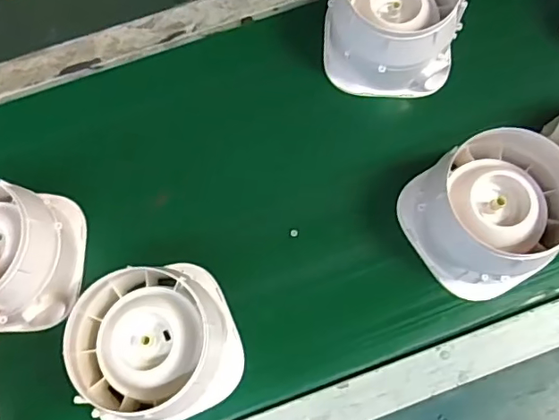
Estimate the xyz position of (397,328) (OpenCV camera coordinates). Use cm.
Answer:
(11.0, 10.9, 50.7)

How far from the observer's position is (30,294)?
0.474 m

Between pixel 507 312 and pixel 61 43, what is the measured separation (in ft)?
1.810

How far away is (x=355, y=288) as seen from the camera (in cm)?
51.6

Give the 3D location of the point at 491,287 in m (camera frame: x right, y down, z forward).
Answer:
(0.199, 0.073, 0.512)

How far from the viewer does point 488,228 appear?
47.8cm

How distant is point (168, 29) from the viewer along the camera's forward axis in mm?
609

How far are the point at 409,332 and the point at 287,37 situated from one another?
34.4cm

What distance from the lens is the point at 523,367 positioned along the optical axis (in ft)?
1.605

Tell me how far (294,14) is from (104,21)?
220 millimetres

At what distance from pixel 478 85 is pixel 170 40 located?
1.138 ft

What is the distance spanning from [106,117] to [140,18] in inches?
4.82

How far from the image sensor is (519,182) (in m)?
0.487

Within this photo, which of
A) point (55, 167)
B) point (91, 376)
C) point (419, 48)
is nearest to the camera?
point (91, 376)

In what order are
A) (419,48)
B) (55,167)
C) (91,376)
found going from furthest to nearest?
(55,167), (419,48), (91,376)

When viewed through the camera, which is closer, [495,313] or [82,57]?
[495,313]

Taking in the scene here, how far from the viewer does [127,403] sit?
0.463 metres

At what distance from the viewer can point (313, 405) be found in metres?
0.488

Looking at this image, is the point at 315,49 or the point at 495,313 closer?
the point at 495,313

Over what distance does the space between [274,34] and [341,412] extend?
40.3 centimetres

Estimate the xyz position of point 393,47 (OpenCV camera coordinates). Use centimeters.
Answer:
(10.9, -15.5, 51.2)

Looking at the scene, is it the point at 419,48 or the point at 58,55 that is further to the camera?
the point at 58,55

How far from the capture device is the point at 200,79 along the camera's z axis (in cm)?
61.0
